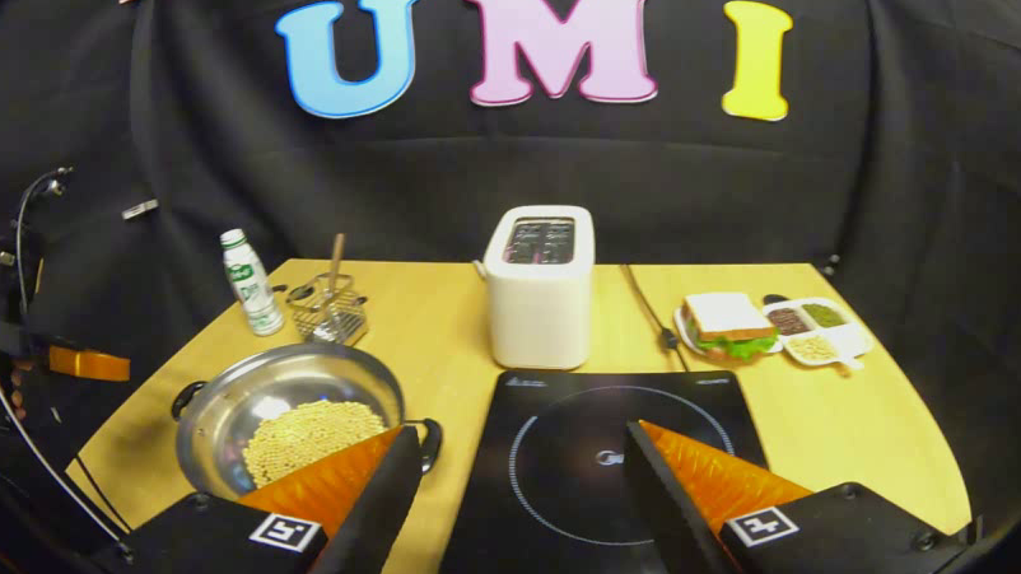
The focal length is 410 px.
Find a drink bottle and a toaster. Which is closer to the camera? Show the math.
Drink bottle: pixel (247, 281), depth ≈ 54.9 cm
Toaster: pixel (539, 284), depth ≈ 45.1 cm
Depths: 45.1 < 54.9
Closer: toaster
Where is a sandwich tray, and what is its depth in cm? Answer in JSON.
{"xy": [725, 318], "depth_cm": 50.1}
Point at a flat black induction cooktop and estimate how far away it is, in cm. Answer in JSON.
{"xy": [582, 498], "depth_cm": 28.6}
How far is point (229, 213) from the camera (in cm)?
82.2
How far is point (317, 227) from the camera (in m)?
0.899
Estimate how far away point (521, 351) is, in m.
0.500
